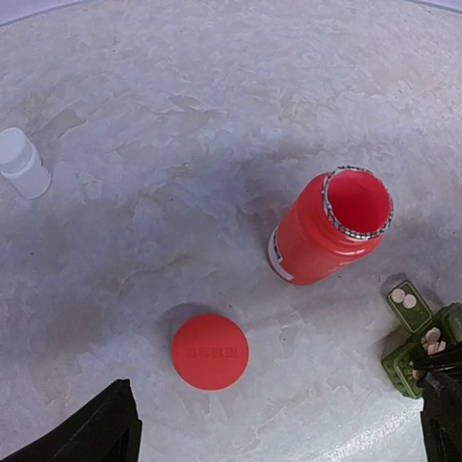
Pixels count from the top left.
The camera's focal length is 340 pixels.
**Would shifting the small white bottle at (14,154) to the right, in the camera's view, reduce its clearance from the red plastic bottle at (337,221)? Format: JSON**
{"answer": "yes"}

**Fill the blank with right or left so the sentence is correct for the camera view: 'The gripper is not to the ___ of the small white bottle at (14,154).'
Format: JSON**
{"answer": "left"}

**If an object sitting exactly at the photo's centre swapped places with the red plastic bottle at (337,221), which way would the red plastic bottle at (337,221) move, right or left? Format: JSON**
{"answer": "left"}

